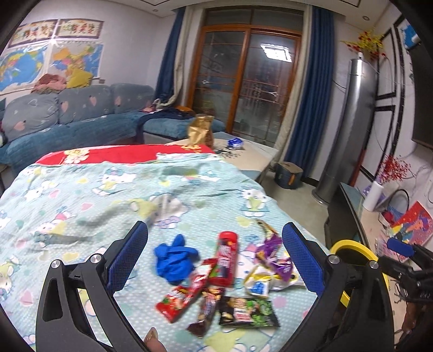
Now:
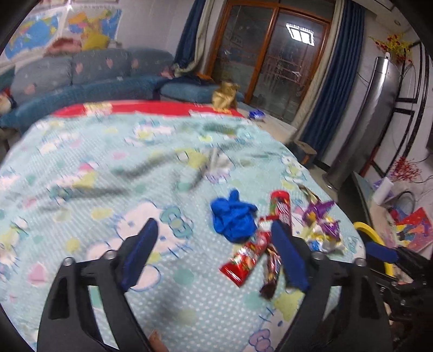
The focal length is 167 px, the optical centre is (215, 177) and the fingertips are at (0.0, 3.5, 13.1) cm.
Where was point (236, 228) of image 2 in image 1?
[169, 273]
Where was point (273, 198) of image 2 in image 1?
[219, 239]
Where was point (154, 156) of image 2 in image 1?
[110, 207]
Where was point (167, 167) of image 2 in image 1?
[121, 217]
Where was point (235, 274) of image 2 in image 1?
[166, 312]
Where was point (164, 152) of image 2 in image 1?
[119, 203]
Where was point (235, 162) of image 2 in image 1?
[189, 204]
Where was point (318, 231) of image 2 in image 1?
[261, 272]
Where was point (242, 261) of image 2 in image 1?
[171, 302]
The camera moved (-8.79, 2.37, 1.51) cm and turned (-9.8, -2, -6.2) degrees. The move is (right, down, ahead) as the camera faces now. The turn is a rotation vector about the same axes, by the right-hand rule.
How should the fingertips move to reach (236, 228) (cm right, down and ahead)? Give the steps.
Match in image 1: (169, 273)
Lens distortion: too large to triangulate
Depth ≈ 19.0 cm
Right of the camera ≈ 2.5 cm
Down from the camera ≈ 6.0 cm
From the fingertips = (right, down, depth) - fingertips = (2.5, 6.0, 19.0) - (0.0, 3.5, 13.1) = (2.5, 2.5, 5.9) cm
Is that point where the fingertips would close? no
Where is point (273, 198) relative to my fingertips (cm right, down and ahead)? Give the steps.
Match in image 1: (219, 239)
Lens distortion: too large to triangulate
Depth ≈ 25.8 cm
Right of the camera ≈ 9.5 cm
Down from the camera ≈ 3.3 cm
From the fingertips = (right, down, depth) - fingertips = (9.5, 3.3, 25.8) - (0.0, 3.5, 13.1) = (9.5, -0.2, 12.7) cm
Is that point where the fingertips would close? no
